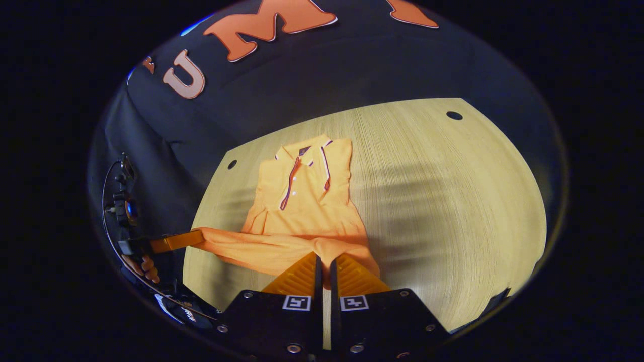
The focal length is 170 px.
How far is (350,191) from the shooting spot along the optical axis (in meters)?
0.302

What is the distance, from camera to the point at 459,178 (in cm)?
22.6

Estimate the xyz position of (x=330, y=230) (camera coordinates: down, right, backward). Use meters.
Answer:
(0.084, 0.013, -0.259)

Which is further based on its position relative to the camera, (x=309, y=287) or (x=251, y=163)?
(x=251, y=163)

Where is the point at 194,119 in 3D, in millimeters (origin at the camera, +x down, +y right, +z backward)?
(-339, -576, -497)

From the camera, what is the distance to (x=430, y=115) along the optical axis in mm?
362

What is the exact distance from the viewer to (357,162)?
0.346 meters

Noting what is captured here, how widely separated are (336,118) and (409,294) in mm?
561

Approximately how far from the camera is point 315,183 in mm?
343

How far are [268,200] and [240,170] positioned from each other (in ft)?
0.864

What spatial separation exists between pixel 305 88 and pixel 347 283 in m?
0.559

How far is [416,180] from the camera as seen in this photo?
0.264 meters

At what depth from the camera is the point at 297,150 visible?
462mm

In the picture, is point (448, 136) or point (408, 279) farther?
point (448, 136)

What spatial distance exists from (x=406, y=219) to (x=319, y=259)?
0.556ft

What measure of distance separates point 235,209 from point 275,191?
149 mm

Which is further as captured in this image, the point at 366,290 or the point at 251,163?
the point at 251,163

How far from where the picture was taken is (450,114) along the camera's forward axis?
334mm

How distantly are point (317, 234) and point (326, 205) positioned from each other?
0.063 meters

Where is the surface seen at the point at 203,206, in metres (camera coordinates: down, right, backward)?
(0.090, -0.449, -0.483)

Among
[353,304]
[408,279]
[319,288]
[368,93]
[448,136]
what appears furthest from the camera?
[368,93]

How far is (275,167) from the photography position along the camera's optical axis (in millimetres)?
432

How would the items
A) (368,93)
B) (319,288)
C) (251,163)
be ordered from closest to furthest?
1. (319,288)
2. (368,93)
3. (251,163)
